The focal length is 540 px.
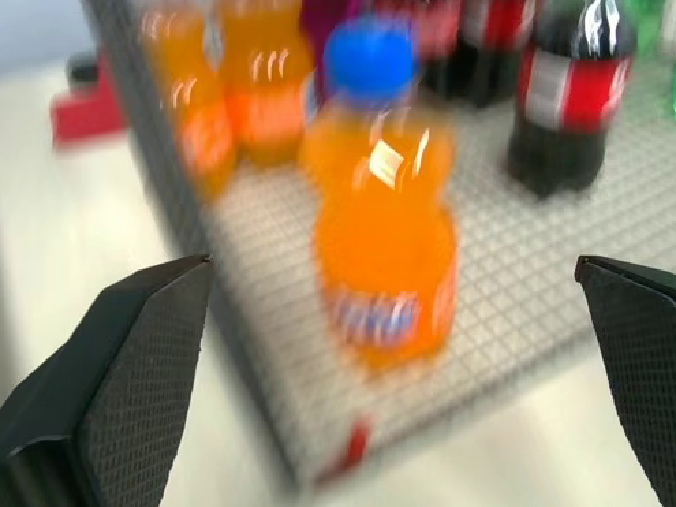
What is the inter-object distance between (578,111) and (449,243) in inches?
5.75

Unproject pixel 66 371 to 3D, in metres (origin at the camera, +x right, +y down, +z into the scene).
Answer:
(-0.032, 0.014, 0.064)

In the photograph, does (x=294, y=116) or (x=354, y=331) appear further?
(x=294, y=116)

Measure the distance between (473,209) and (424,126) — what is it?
0.587ft

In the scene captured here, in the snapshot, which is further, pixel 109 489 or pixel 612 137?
pixel 612 137

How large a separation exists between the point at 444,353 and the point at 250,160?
0.187 meters

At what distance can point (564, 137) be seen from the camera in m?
0.308

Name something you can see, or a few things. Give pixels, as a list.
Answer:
- bottle [380,227]

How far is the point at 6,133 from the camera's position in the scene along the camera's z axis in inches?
17.67

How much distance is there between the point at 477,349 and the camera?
0.890 feet

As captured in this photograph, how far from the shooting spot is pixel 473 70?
15.11 inches

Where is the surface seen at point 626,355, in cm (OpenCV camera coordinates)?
(4.6, 1.6, 8.7)

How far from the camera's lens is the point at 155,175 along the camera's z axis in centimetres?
14.9

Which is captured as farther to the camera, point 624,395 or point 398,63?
point 398,63

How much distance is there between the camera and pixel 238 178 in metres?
0.374

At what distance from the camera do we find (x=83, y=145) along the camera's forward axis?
0.429 meters

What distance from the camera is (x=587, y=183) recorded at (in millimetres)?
334

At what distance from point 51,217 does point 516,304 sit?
0.993ft
